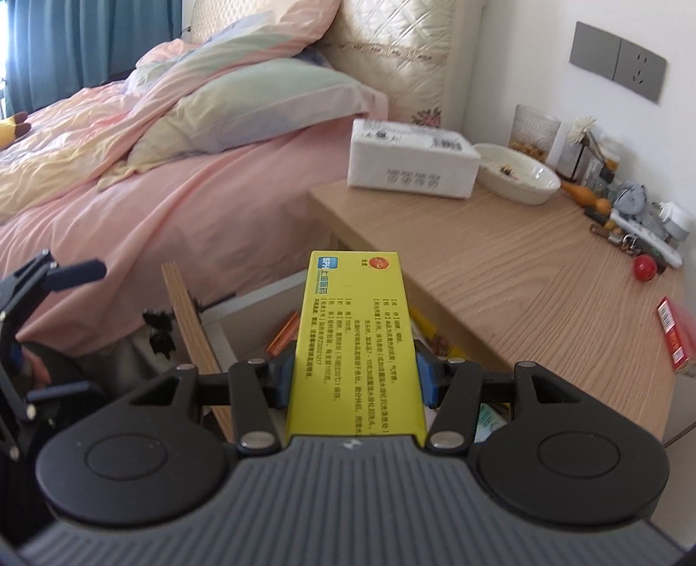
Give me the range from the camera to the surface at (x=396, y=64).
Answer:
~510 millimeters
Camera distance of the surface at (x=345, y=206)?
Answer:
~306 millimeters
Compute the depth of the surface at (x=302, y=122) in camera coordinates.
Answer:
~429 millimeters
Give the depth of the surface at (x=504, y=63) relative to the camera.
Answer:
~471 millimeters
Check whether the distance from the camera to the surface at (x=396, y=68) is below 220 millimeters.
Answer:
No
